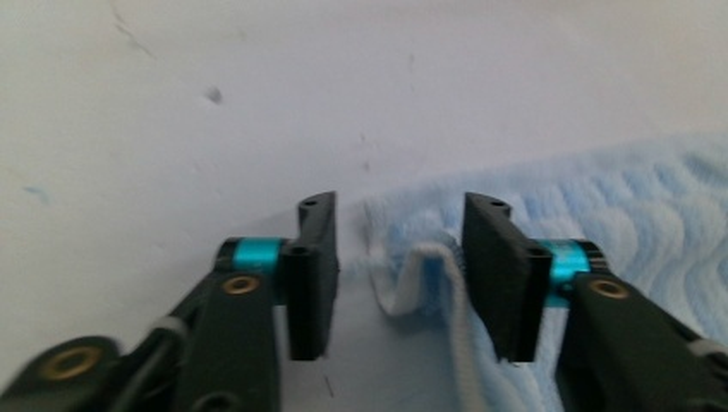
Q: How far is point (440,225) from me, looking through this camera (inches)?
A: 4.8 in
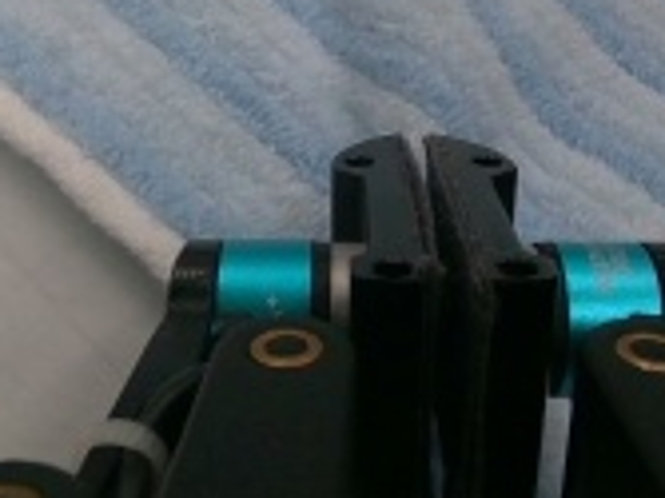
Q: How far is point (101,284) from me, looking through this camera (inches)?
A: 4.2 in
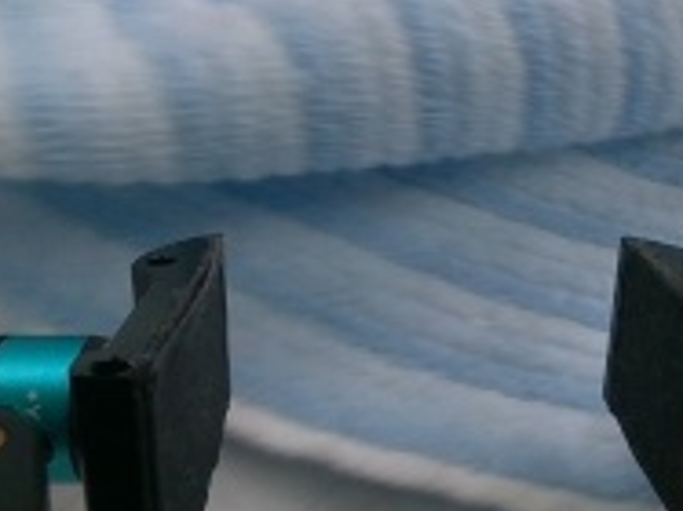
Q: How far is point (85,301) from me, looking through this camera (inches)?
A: 5.1 in
